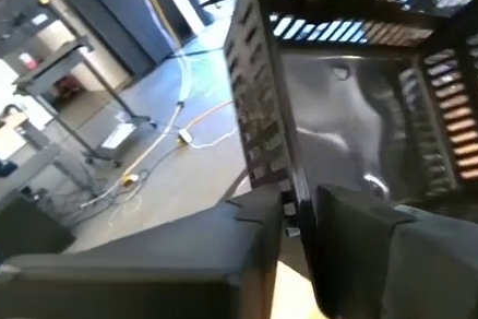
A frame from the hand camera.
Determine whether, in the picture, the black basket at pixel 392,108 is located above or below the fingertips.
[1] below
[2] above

2

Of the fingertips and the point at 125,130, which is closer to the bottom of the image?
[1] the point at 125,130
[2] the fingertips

2

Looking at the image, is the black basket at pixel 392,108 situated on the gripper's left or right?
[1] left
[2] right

2

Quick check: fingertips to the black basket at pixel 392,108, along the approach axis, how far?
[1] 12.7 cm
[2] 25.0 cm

1

